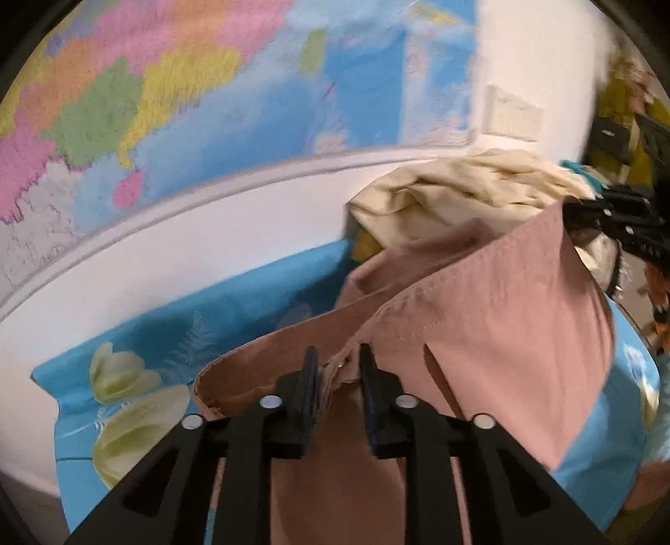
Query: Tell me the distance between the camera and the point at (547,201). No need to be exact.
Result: 25 cm
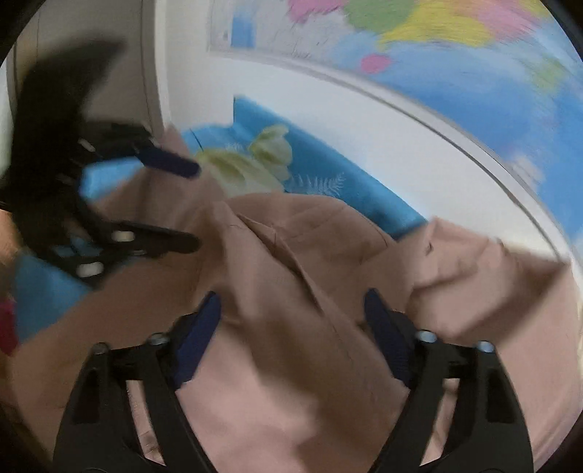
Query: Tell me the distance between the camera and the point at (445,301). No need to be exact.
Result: 15 cm
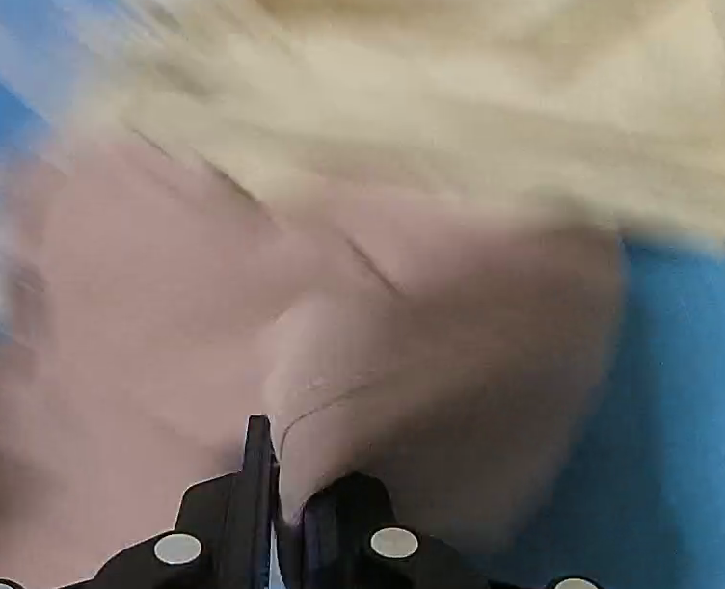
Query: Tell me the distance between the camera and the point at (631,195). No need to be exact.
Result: 20 cm
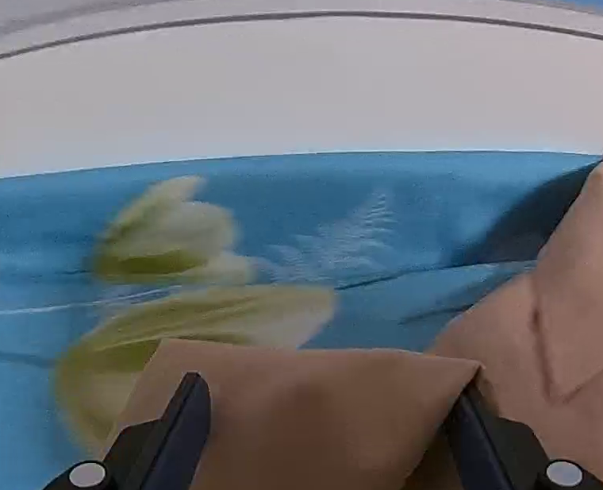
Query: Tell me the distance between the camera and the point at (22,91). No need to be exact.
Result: 30 cm
